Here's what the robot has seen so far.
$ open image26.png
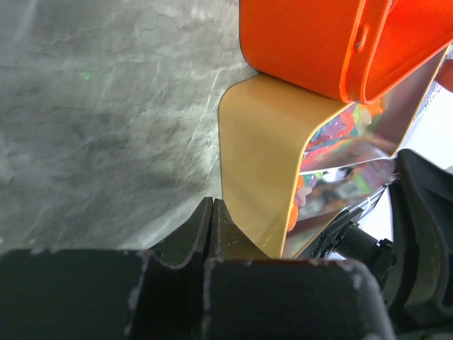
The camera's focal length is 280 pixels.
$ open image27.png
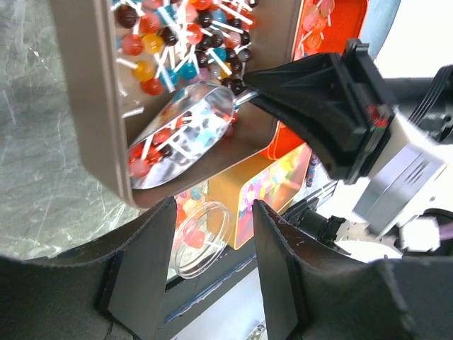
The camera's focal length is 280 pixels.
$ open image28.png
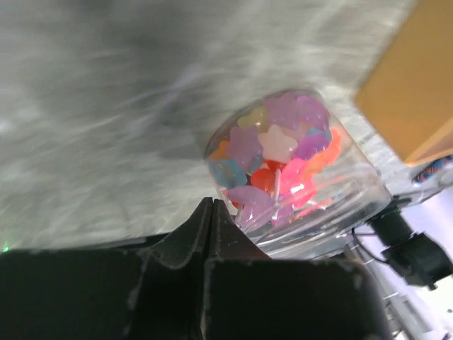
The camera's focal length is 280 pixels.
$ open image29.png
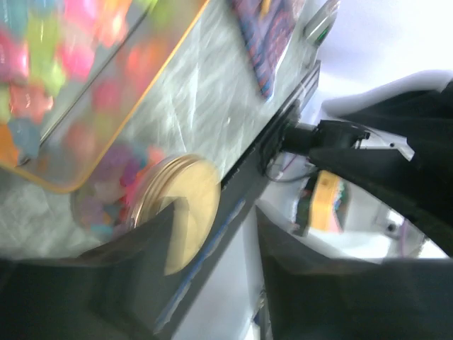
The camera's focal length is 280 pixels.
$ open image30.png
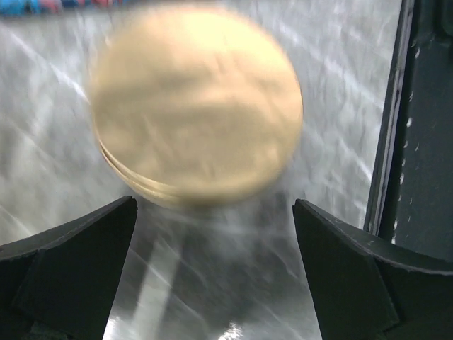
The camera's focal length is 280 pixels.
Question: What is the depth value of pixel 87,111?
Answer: Looks like 0.168 m.

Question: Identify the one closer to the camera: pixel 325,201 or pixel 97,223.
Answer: Pixel 97,223 is in front.

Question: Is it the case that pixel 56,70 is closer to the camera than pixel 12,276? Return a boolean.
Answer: False

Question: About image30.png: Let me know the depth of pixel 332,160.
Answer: It's about 0.178 m away.

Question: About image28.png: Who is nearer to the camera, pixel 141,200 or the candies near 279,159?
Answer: The candies near 279,159 are nearer the lens.

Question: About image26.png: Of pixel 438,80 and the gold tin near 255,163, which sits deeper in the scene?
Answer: Farther: pixel 438,80

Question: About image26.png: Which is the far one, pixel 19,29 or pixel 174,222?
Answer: Pixel 174,222 is more distant.

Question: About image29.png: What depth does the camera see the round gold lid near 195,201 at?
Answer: It's about 0.188 m away.

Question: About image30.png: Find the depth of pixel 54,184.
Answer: Depth: 0.155 m.

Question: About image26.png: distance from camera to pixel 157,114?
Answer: It's about 0.116 m away.

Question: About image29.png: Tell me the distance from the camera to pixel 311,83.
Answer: About 0.691 m.

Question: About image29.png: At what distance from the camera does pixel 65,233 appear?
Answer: 0.185 m, roughly.

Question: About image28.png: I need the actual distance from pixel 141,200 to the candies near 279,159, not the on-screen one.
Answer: I'd say 0.095 m.

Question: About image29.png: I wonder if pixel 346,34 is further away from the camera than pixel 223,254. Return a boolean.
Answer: True

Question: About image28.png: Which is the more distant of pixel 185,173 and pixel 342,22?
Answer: Pixel 185,173 lies farther out.

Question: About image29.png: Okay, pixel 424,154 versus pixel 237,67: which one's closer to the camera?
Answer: Closer: pixel 424,154

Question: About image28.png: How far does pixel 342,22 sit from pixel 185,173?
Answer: About 0.111 m.

